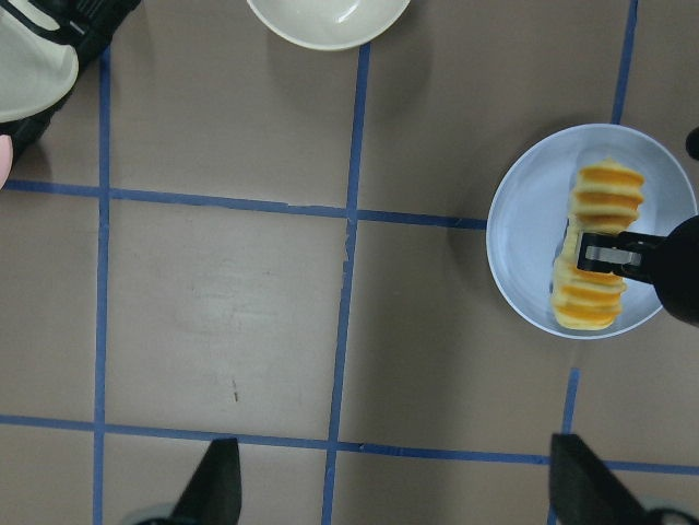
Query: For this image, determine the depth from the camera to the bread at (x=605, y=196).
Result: approx. 44.4 cm
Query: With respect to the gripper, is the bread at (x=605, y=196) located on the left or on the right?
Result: right
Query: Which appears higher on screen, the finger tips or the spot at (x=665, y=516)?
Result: the finger tips
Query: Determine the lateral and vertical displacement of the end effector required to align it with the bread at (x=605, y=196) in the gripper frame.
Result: 20.7 cm right and 8.5 cm up
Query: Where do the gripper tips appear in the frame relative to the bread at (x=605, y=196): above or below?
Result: below
